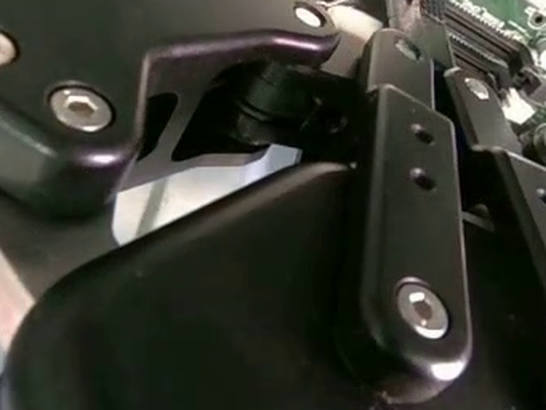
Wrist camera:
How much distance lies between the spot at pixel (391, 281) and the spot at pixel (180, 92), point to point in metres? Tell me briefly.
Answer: They're about 0.047 metres apart.
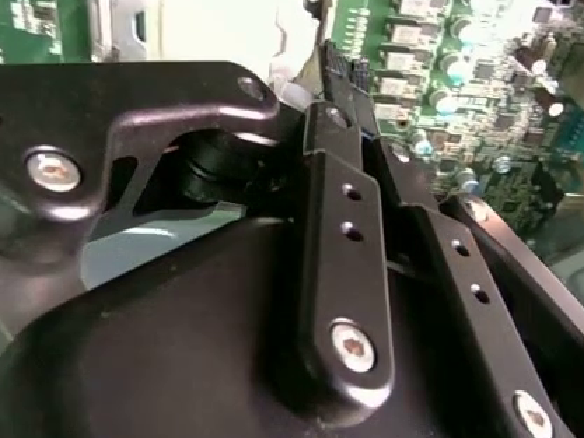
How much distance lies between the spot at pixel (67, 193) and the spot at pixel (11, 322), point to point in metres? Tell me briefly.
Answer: They're about 0.017 metres apart.
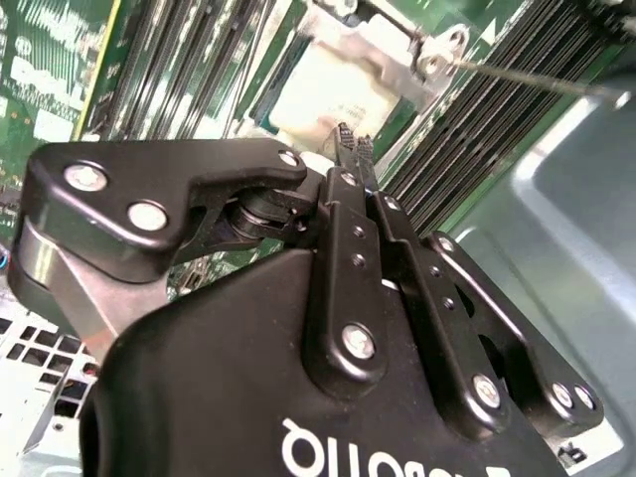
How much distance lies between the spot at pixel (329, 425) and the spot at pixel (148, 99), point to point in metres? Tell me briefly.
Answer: They're about 0.144 metres apart.
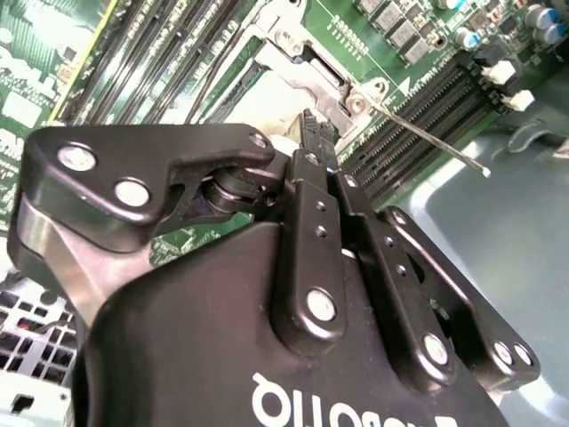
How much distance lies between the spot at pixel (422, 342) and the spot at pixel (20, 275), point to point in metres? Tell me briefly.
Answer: They're about 0.256 metres apart.
